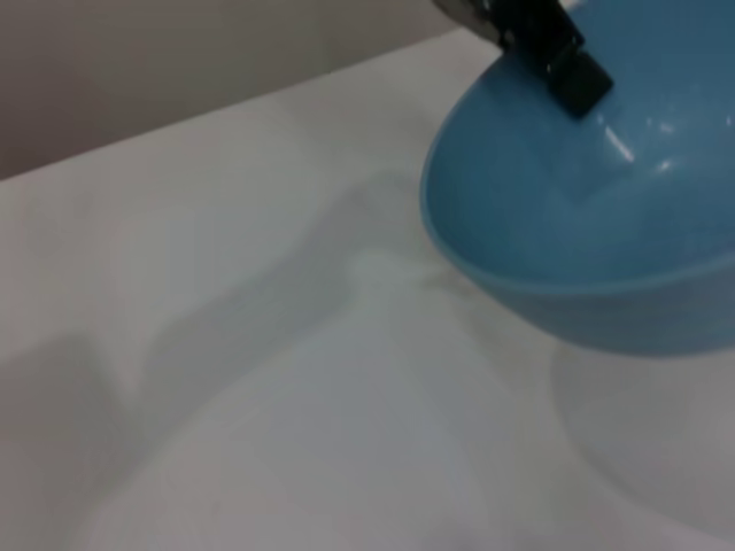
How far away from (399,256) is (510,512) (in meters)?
0.168

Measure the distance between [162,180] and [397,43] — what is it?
551 mm

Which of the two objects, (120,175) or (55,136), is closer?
(120,175)

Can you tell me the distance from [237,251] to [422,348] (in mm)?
147

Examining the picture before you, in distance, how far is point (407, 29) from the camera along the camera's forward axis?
0.949 meters

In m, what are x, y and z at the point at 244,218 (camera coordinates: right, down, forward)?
(-0.087, -0.039, 0.462)

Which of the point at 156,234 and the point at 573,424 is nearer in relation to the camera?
the point at 573,424

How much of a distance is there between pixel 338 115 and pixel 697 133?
291 millimetres

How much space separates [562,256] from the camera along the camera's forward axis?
292 millimetres

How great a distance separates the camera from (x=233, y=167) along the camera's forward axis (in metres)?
0.507

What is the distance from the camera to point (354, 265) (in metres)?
0.412

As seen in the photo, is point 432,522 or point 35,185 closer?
point 432,522

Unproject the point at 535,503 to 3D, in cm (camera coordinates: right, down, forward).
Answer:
(6.7, 9.5, 29.2)

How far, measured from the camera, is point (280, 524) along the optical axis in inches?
11.98

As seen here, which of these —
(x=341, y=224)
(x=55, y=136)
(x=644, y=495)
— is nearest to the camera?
(x=644, y=495)

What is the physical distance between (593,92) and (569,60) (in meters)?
0.018

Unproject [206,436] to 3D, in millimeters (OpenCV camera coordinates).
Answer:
(-83, 79, 343)

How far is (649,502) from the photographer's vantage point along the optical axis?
0.285 m

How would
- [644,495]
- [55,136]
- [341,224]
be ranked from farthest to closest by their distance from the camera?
[55,136]
[341,224]
[644,495]

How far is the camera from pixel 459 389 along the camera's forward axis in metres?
0.338

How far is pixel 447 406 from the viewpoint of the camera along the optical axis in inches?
13.08

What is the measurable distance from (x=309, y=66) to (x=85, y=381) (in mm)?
707

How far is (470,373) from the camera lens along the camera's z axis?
34.4cm
